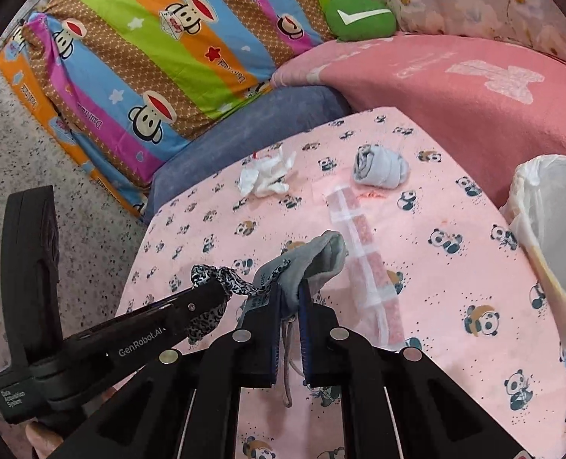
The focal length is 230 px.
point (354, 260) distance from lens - 9.1 inches
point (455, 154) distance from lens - 14.9 inches
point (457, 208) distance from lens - 8.1 inches
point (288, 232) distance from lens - 11.9 inches
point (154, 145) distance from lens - 32.3 inches
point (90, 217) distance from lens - 24.8 inches
